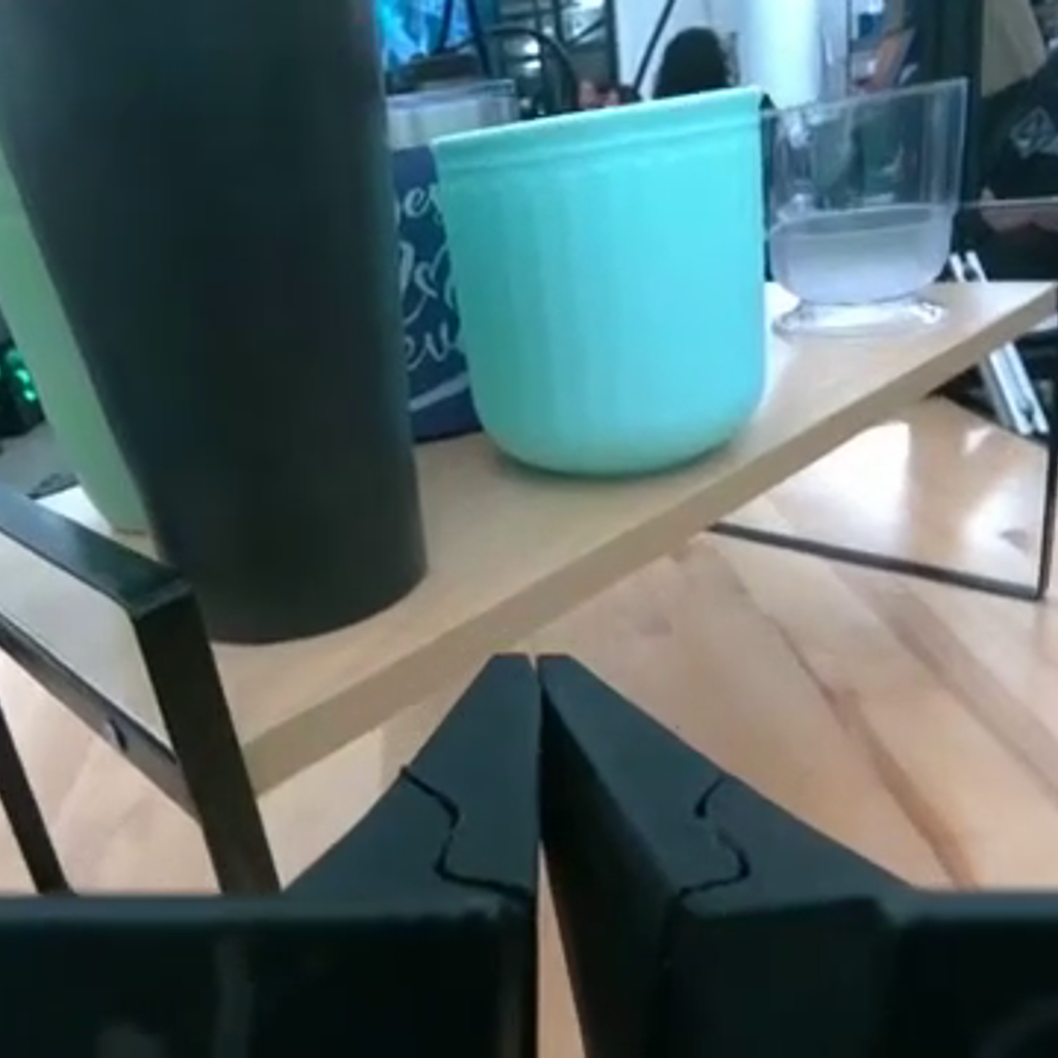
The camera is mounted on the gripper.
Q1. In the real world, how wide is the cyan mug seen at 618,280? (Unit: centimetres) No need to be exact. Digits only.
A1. 8

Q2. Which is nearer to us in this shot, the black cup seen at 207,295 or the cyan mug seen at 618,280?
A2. black cup

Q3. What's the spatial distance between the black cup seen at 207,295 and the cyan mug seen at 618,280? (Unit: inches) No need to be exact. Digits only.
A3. 4

